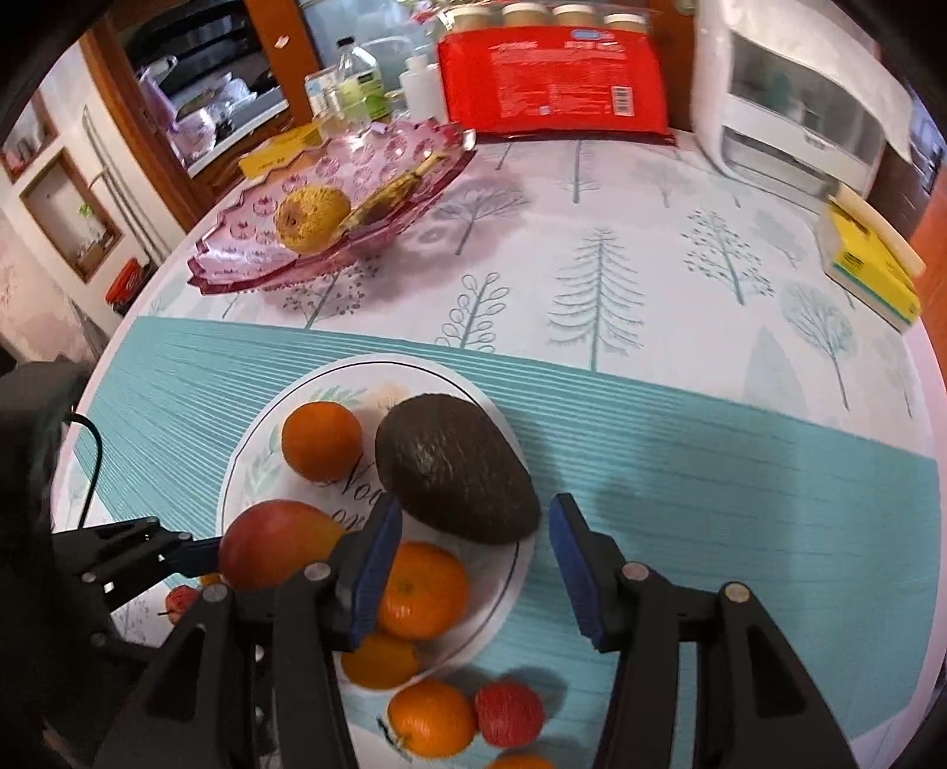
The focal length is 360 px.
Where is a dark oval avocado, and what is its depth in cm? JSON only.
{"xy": [445, 460], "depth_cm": 14.4}
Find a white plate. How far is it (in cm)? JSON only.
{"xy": [366, 385], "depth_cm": 22.1}
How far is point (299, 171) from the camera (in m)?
0.316
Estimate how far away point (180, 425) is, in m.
0.235
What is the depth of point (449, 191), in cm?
31.8
